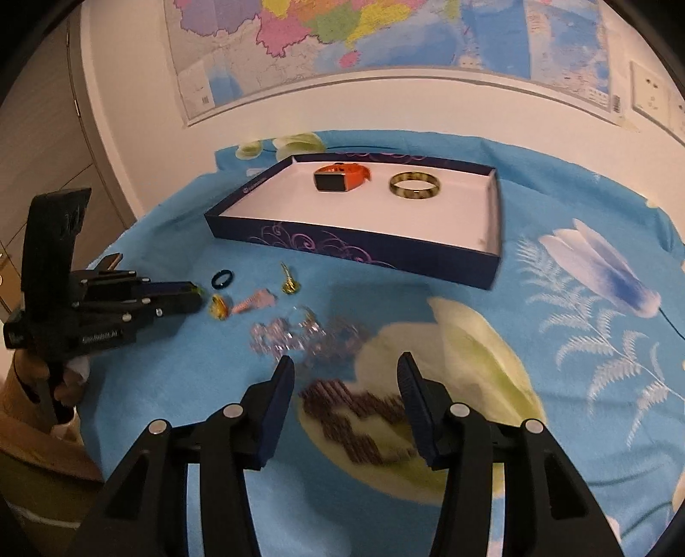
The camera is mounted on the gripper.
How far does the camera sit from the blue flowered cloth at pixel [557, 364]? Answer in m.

Around 0.118 m.

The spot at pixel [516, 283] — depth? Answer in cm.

Estimated at 16.8 cm.

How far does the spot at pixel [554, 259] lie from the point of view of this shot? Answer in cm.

Around 17.6 cm.

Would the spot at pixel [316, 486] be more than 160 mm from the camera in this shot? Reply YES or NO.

NO

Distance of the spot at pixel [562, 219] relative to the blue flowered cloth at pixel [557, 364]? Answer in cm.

Looks like 19.4 cm.

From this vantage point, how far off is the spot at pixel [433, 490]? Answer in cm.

Approximately 9.2 cm.

